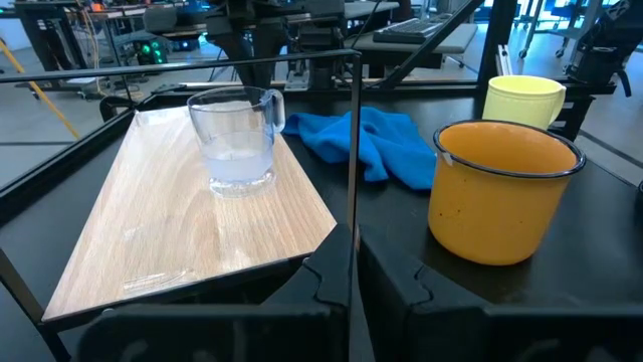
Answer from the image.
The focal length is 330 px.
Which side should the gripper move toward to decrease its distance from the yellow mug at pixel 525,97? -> Right.
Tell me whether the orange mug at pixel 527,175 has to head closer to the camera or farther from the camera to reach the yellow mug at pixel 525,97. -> Farther.
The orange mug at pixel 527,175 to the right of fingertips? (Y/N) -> Y.
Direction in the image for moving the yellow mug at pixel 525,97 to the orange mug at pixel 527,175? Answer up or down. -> Down.
